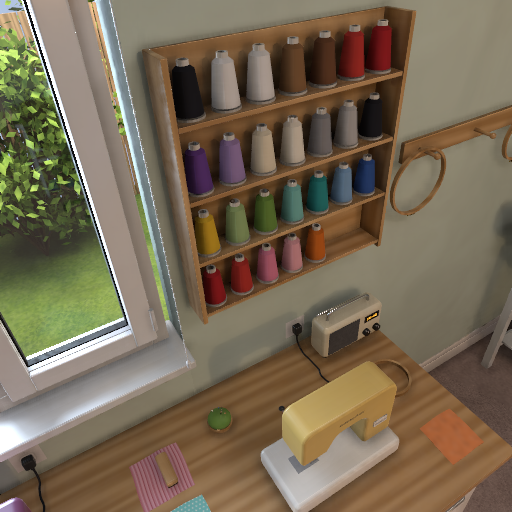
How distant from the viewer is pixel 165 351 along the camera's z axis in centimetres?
131.0

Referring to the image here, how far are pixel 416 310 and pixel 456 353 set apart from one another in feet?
2.34

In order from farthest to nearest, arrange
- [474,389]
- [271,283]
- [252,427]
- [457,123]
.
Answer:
[474,389], [457,123], [252,427], [271,283]

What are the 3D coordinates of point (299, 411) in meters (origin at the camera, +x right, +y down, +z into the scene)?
(0.108, 0.386, 1.111)

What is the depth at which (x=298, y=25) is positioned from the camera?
98.5cm

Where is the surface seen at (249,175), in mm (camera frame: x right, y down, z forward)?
(-15, -192, 1066)

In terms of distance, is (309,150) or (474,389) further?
(474,389)

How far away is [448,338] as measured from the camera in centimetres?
238.4

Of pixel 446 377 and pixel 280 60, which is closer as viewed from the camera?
pixel 280 60

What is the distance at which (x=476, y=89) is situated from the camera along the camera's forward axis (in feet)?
4.71

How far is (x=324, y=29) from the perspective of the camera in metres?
1.02

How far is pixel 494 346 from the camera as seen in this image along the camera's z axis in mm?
2338

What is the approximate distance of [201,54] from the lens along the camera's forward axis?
90.6 centimetres

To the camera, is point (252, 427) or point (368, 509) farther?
point (252, 427)

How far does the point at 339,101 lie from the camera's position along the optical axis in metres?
1.16

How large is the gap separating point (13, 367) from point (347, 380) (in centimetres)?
83.9

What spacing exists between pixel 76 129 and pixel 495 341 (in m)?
2.26

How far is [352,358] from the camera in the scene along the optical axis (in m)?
1.57

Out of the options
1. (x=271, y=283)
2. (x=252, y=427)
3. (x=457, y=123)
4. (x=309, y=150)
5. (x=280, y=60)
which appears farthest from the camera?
(x=457, y=123)

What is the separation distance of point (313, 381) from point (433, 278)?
0.80 metres

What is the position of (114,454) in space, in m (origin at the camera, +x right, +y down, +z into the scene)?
(-0.420, 0.590, 1.330)

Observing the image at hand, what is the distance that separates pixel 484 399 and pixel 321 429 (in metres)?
1.62

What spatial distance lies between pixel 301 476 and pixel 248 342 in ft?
1.47
